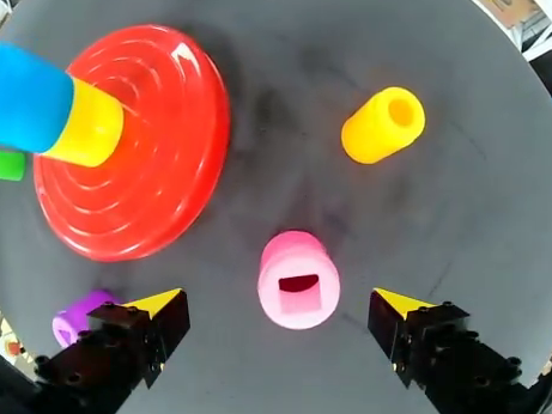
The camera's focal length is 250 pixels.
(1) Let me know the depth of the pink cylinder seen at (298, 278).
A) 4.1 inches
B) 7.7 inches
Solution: A) 4.1 inches
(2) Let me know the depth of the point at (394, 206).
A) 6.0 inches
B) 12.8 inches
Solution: A) 6.0 inches
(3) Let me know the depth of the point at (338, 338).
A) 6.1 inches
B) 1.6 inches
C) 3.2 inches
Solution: A) 6.1 inches
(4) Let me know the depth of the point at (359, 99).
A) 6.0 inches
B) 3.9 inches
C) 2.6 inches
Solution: A) 6.0 inches
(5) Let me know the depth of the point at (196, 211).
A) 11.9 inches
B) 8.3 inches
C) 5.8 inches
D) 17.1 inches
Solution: C) 5.8 inches
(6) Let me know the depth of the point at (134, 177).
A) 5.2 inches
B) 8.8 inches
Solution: A) 5.2 inches
